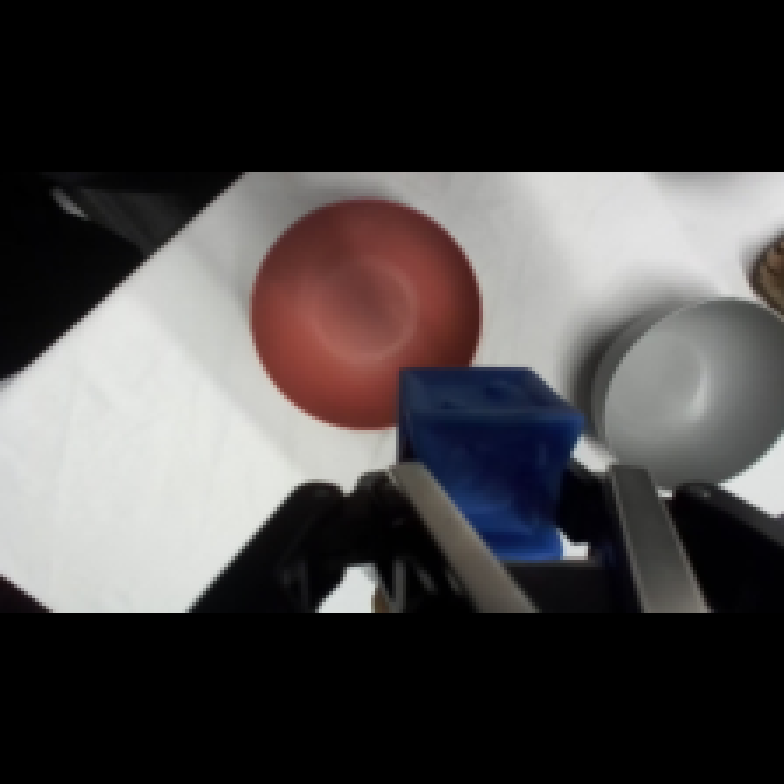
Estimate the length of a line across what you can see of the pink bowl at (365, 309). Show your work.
True size ≈ 17.1 cm
Opposite edges: (273, 381), (450, 238)
Size in pixels = √((450 − 273)² + (381 − 238)²) = 228 px
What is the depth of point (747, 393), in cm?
38.7
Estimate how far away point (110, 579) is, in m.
0.428
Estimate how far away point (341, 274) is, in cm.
35.7
